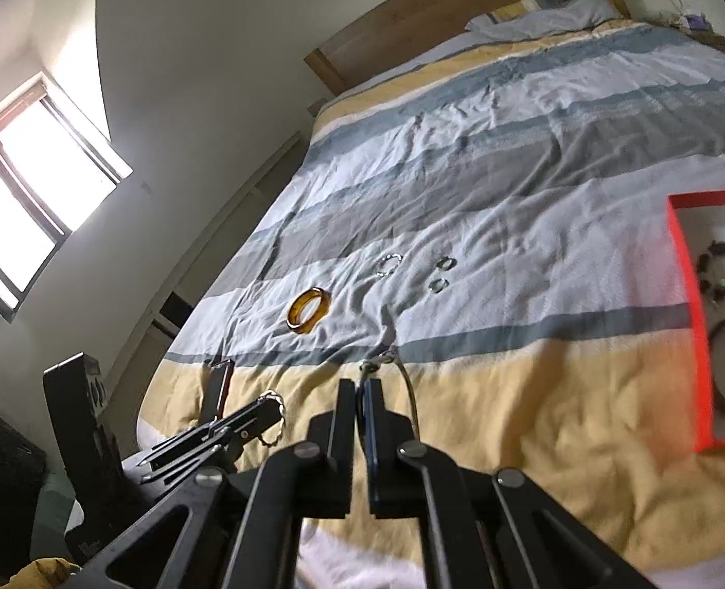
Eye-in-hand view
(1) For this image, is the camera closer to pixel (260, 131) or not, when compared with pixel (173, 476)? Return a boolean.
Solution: false
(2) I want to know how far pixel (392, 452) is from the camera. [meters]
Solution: The depth is 0.079 metres.
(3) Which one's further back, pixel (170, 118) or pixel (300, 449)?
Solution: Pixel (170, 118) is more distant.
